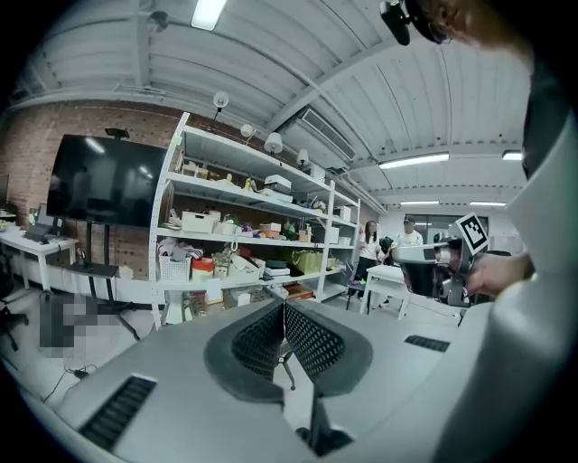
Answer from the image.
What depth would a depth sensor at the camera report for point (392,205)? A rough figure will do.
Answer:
15 feet.
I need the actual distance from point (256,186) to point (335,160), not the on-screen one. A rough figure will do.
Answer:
That's roughly 5 feet.
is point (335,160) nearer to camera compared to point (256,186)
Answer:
No
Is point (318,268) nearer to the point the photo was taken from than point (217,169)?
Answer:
No
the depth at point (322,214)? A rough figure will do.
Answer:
Looks like 6 feet.
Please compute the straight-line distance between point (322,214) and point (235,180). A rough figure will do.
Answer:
Roughly 4 feet.
